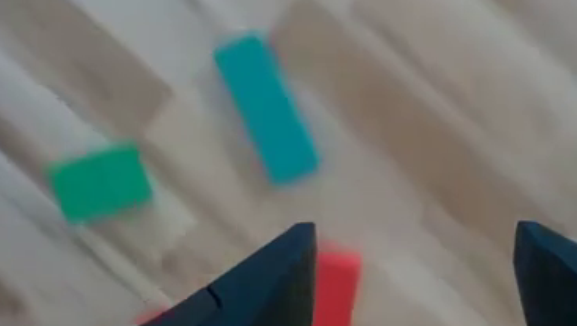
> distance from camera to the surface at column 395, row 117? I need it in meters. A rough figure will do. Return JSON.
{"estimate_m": 0.25}
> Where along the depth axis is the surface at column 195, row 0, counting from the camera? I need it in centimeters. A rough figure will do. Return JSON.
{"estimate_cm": 27}
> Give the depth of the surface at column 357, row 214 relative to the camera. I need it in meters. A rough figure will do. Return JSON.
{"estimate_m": 0.26}
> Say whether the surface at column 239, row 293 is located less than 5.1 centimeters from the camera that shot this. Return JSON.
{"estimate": false}
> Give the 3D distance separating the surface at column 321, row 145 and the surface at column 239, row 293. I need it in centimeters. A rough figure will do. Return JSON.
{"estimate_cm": 19}
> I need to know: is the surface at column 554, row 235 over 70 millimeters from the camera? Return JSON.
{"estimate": true}
